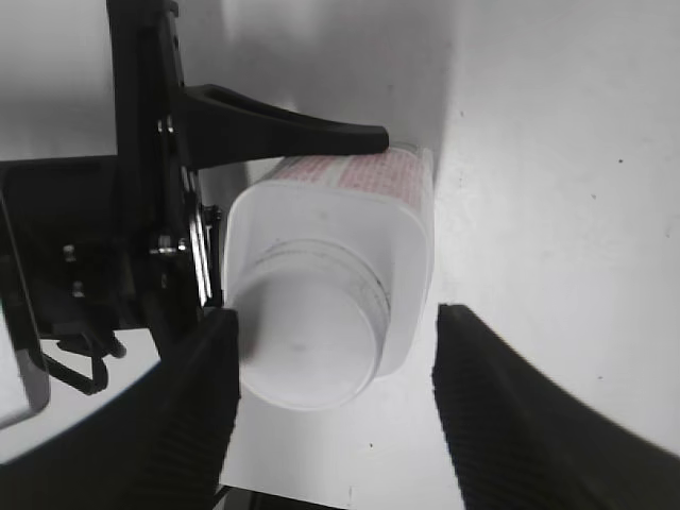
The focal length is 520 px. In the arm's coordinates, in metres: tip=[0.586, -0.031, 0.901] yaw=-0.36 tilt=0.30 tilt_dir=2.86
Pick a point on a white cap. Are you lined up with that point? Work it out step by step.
White cap: pixel (310, 303)
Spot straight below the gripper: (337, 344)
Gap right in the picture: about -0.003 m
Gap up in the picture: about 0.015 m
Picture right, in the arm's axes = (cos(yaw), sin(yaw)) = (cos(-0.36), sin(-0.36)) = (0.936, -0.352)
Picture up, in the arm's axes = (-sin(yaw), cos(yaw)) = (0.352, 0.936)
Move = gap right * picture right + gap up * picture up = -0.003 * (0.936, -0.352) + 0.015 * (0.352, 0.936) = (0.002, 0.015) m
Target = tip + move = (0.586, -0.031) + (0.002, 0.015) = (0.588, -0.016) m
Distance to move = sqrt(0.002^2 + 0.015^2) = 0.015 m
Lined up (within 0.02 m)? 0.015 < 0.02, so yes
